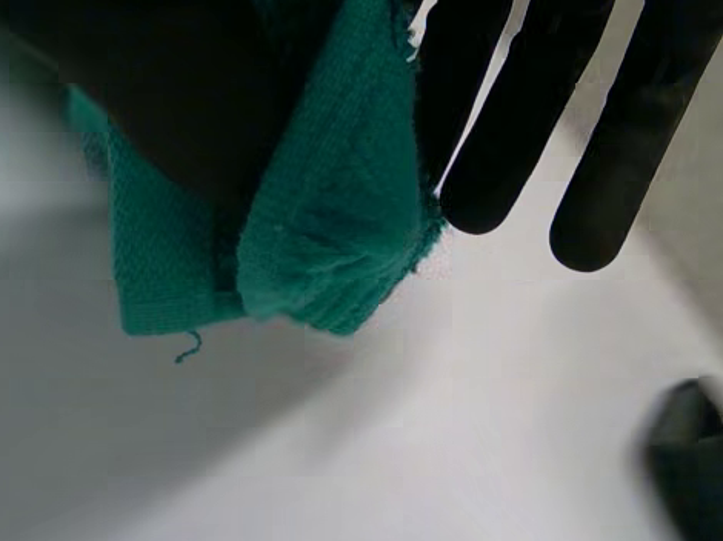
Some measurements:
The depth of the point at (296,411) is 18.1 cm.
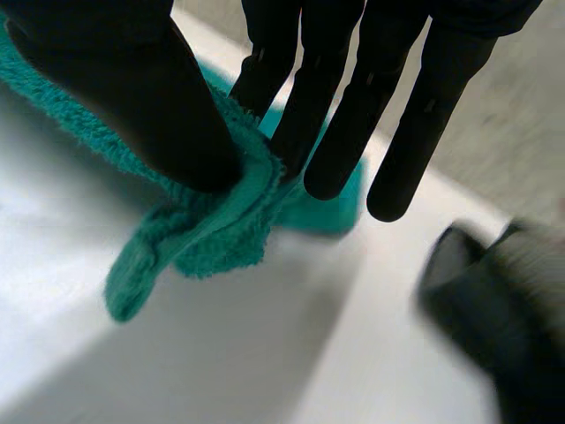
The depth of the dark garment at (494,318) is 18.8 cm.
